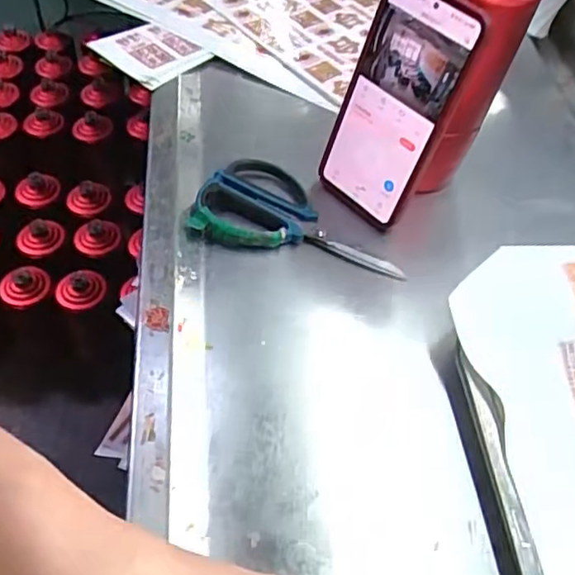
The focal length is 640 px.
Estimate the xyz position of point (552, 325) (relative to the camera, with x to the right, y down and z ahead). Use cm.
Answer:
(17.7, 2.6, 43.2)

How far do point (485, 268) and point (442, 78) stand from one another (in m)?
0.130

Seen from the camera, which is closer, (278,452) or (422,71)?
(278,452)

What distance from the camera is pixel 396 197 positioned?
48.7 cm

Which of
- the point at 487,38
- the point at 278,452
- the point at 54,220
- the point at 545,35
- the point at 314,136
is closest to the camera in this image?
the point at 278,452

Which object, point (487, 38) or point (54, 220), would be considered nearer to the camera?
point (487, 38)

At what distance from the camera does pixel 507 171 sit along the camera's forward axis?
1.846 ft

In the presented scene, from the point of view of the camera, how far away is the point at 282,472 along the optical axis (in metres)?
0.368

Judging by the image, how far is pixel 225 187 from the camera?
0.495 meters

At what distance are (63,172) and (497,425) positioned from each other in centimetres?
100.4

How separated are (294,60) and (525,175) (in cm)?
25.4

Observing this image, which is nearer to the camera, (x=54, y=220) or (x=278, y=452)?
(x=278, y=452)

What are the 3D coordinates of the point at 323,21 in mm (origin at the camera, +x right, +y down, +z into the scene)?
(39, -289, 698)

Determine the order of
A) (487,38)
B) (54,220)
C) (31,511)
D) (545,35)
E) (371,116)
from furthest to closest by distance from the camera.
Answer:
1. (54,220)
2. (545,35)
3. (371,116)
4. (487,38)
5. (31,511)

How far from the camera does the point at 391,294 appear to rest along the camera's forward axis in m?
0.467

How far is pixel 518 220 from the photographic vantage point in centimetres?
54.7

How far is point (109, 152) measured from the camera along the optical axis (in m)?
1.183

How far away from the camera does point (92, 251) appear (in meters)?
1.015

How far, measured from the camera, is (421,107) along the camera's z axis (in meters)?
0.445

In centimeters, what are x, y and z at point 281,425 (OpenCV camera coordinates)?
(-0.4, 8.4, 38.5)

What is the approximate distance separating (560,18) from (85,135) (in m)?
0.817

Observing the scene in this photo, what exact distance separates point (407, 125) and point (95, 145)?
0.869 m

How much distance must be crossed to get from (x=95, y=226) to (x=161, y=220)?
0.583 meters
